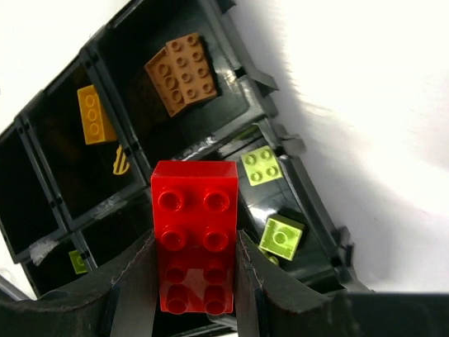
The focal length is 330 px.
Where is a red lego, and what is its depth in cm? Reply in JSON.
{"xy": [194, 192], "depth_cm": 12.4}
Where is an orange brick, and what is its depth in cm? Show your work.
Location: (98, 130)
Edge pixels: (90, 85), (101, 142)
Apparent size = sqrt((101 - 90)**2 + (142 - 85)**2) = 58 px
Physical size ~ 6.4 cm
Depth = focal length * physical size / apparent size = 330 * 6.4 / 58 = 36.4 cm
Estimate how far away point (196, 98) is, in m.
0.309
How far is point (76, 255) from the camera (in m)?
0.435
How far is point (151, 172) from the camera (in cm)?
27.7
